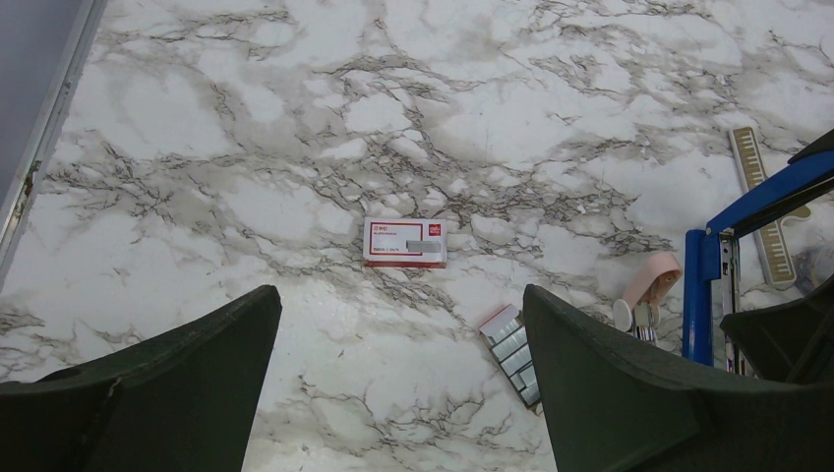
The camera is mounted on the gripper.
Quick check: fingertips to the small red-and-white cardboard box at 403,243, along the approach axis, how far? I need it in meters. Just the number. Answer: 0.139
